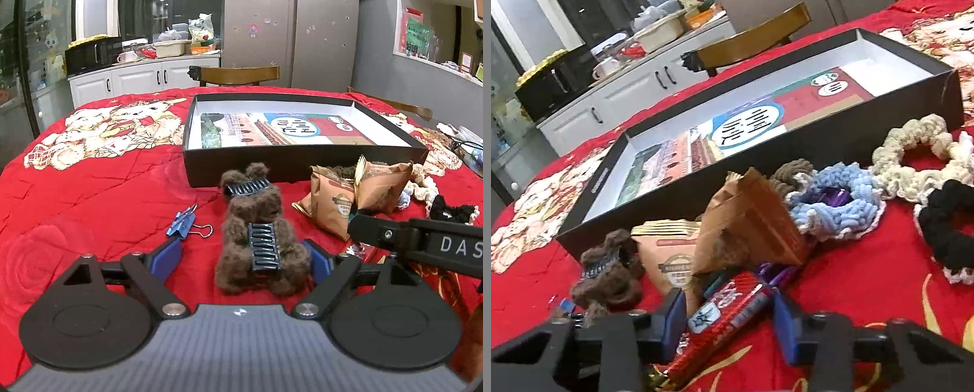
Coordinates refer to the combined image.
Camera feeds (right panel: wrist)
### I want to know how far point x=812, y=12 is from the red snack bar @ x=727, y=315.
1.420 m.

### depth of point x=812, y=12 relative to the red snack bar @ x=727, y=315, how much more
1.130 m.

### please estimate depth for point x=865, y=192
0.179 m.

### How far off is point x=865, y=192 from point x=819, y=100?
0.169 m.

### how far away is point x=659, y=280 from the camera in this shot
0.184 m.

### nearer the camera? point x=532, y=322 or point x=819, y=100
Point x=532, y=322.

